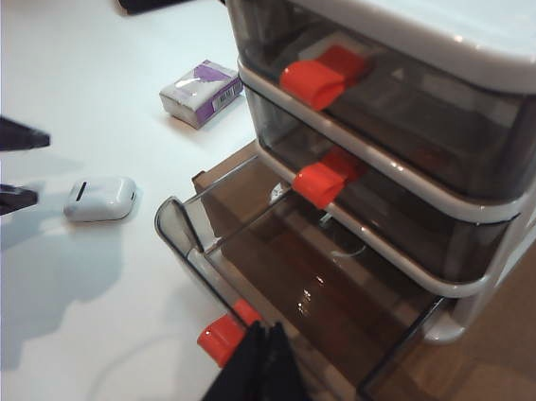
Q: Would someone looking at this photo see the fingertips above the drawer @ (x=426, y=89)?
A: No.
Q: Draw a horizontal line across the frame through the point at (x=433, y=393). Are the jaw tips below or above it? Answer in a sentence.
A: In the frame, the jaw tips are above the point at (x=433, y=393).
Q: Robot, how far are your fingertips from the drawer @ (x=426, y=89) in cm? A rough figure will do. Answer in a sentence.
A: The gap is 8 cm.
